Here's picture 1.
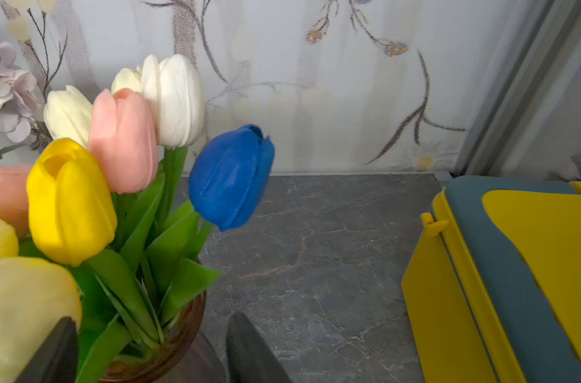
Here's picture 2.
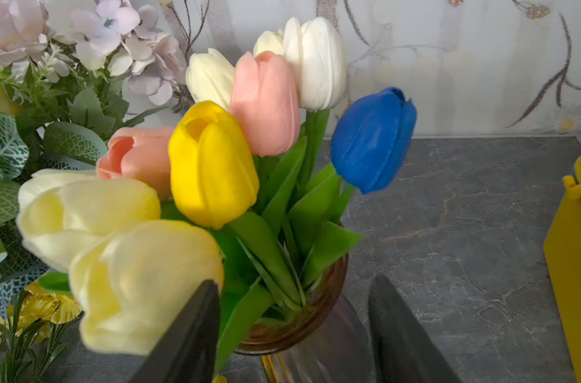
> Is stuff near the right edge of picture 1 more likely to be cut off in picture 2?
yes
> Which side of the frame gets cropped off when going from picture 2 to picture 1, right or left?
left
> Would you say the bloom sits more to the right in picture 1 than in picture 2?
no
